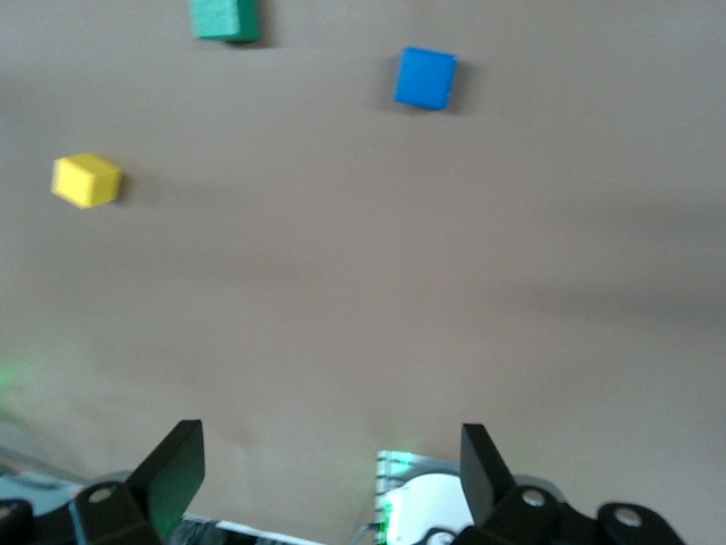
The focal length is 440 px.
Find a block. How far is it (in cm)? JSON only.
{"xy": [427, 70], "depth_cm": 41.7}
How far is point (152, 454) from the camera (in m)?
0.12
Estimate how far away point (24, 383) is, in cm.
82.4
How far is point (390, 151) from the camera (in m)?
0.50
